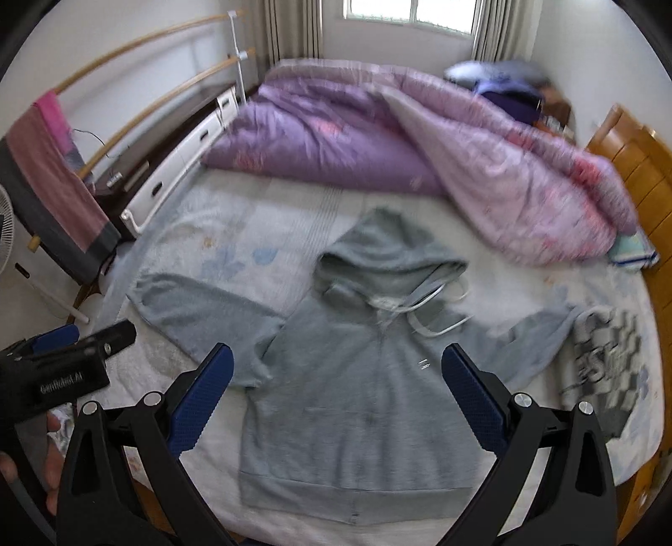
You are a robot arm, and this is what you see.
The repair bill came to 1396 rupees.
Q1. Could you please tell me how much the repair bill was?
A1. 1396 rupees

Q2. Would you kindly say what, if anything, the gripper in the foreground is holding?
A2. The gripper's open jaws don't appear to be holding anything.

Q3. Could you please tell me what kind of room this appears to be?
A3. It appears to be a bedroom.

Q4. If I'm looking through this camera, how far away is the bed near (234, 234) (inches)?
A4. 23.9 in

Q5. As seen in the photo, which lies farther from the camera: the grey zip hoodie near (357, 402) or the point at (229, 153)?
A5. The point at (229, 153)

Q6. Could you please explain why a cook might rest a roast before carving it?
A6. Resting lets the juices settle back through the meat, so less is lost when it is carved.

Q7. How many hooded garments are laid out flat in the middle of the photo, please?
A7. Just one

